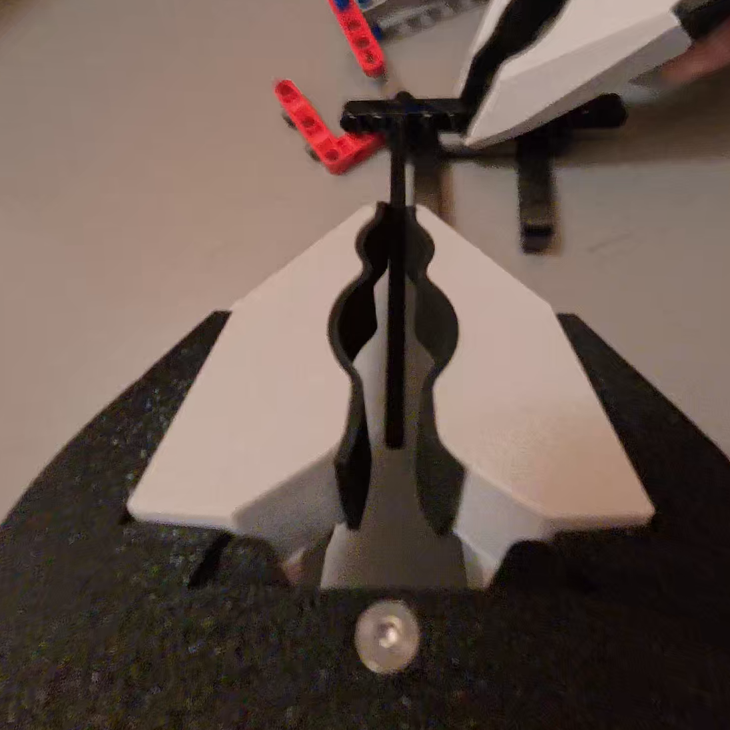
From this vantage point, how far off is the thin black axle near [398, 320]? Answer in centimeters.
The thin black axle near [398, 320] sits about 14.7 cm away.
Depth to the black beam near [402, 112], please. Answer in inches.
It's roughly 6.0 in from the lens.
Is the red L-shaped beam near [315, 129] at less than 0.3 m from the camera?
Yes
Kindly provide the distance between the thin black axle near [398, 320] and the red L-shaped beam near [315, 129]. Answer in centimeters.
That's roughly 7.4 cm.
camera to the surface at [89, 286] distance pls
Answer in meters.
Roughly 0.181 m.
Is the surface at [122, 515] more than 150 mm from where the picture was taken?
No
